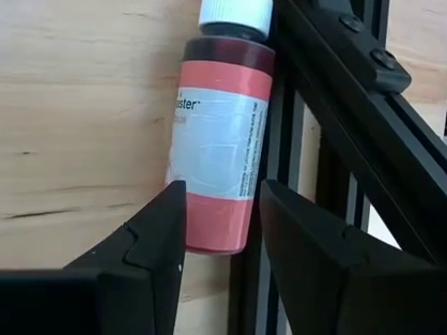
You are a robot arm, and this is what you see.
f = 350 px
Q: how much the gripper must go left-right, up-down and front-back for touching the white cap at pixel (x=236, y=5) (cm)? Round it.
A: right 0 centimetres, up 6 centimetres, forward 5 centimetres
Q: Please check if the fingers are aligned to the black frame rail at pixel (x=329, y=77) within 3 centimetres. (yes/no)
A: no
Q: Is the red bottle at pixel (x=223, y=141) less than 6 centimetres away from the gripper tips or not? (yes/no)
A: yes
